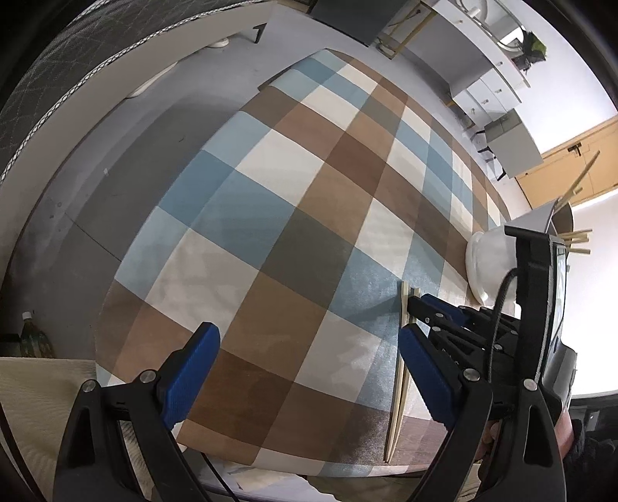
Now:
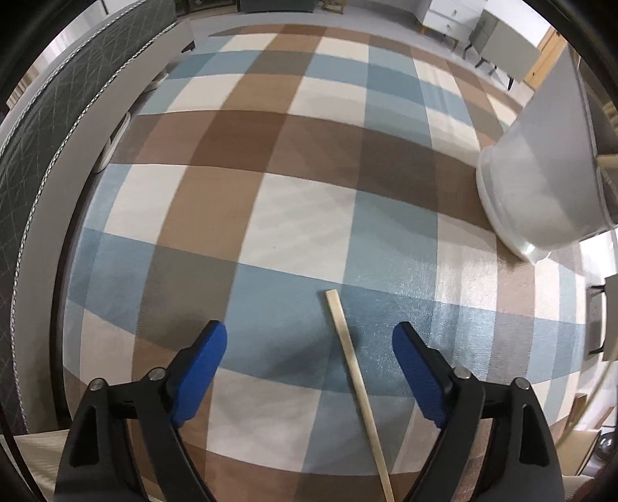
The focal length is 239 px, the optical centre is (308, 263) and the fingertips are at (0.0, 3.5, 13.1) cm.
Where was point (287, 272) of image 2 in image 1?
[378, 262]
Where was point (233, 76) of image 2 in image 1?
[352, 107]
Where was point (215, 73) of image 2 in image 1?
[338, 94]
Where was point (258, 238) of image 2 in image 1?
[366, 235]
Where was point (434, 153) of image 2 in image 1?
[449, 224]
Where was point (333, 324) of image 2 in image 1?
[400, 301]
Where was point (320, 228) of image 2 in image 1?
[396, 244]
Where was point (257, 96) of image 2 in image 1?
[368, 136]
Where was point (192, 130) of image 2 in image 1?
[326, 134]
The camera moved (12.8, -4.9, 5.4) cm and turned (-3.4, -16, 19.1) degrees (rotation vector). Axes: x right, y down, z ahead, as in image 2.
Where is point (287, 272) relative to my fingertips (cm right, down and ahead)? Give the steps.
Same point in image 1: (378, 262)
Lens distortion: small
Corrected for the turn = (378, 262) rotated by (3.4, 16, -19.1) degrees = (451, 209)
Parallax in x = 451 - 287 = 164 px
Pixels from centre = 451 - 308 = 143 px
Depth = (focal length * move right - pixels from centre * move ahead) / parallax = (239 * 12.8 - 143 * 5.4) / 164 = (3059.2 - 772.2) / 164 = 2287 / 164 = 13.9 cm
Right of the camera = (x - centre x) * depth / focal length = (287 - 308) * 13.9 / 239 = -1.2 cm
Down from the camera = (y - centre y) * depth / focal length = (272 - 263) * 13.9 / 239 = 0.5 cm
Offset = (right, down, depth) - fingertips = (-1.2, 0.5, 13.9) - (0.0, 3.5, 13.1) = (-1.2, -3.0, 0.8) cm
Between the fingers? no
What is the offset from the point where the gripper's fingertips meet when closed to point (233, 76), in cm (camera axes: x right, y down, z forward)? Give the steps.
Same point in image 1: (352, 107)
Lens distortion: too large to triangulate
Depth by eye: about 17.8 cm
Right of the camera: about -7.6 cm
Down from the camera: about -19.0 cm
Offset = (right, down, depth) - fingertips = (-7.6, -19.0, 17.8) - (0.0, 3.5, 13.1) = (-7.6, -22.5, 4.7) cm
Between the fingers? no
